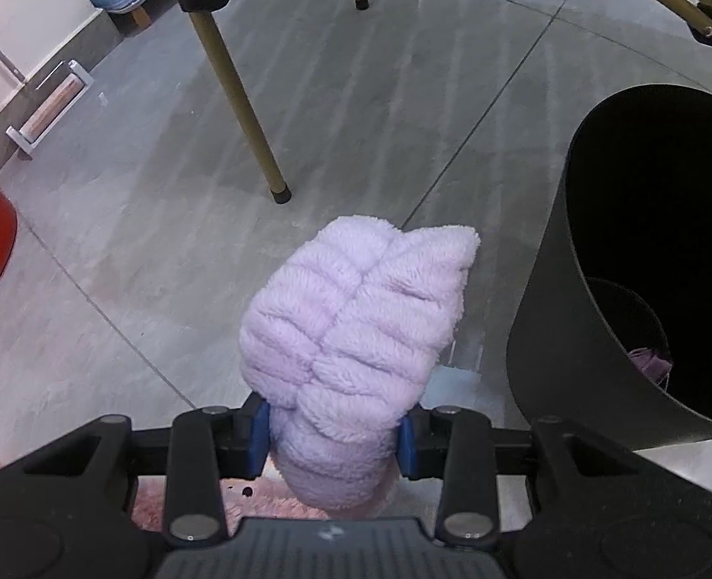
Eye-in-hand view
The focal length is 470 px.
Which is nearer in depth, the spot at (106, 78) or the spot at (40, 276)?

the spot at (40, 276)

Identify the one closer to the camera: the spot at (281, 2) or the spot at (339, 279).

the spot at (339, 279)

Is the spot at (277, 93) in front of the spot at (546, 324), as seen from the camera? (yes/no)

no

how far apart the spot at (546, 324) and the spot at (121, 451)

~25.6 centimetres

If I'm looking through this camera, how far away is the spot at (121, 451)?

~8.1 centimetres

